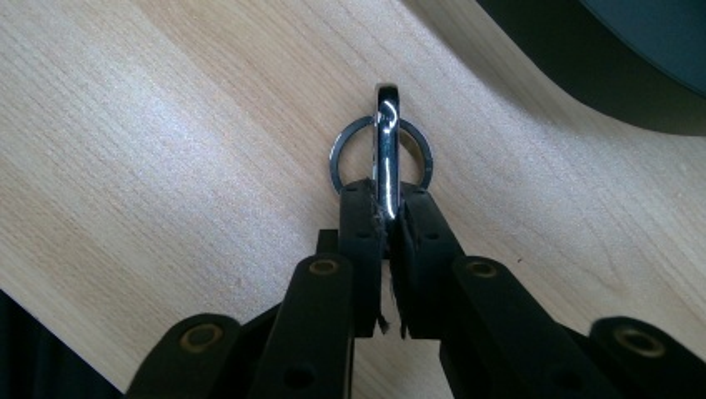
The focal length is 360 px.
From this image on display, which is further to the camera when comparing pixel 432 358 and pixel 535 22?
pixel 432 358

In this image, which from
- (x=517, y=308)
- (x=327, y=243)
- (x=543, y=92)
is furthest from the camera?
(x=543, y=92)

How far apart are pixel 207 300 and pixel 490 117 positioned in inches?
4.07

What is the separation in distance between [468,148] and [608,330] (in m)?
0.062

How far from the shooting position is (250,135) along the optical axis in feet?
0.354

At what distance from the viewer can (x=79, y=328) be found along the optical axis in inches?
4.43

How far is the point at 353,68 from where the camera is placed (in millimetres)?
106

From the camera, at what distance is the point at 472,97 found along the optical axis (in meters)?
0.108

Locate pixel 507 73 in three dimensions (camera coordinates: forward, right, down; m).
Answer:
(0.107, 0.046, -0.038)

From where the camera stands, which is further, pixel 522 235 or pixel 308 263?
pixel 522 235

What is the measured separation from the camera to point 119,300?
11.2 centimetres

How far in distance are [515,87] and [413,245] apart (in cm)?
6.3

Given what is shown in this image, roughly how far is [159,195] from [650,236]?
0.152 m

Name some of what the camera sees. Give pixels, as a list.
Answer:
- key ring (382, 150)

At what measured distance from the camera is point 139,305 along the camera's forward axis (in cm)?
11.2

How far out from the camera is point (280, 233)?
0.364 ft

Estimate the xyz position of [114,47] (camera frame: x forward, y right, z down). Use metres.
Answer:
(0.105, -0.070, -0.045)

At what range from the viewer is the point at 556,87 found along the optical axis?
0.352 ft
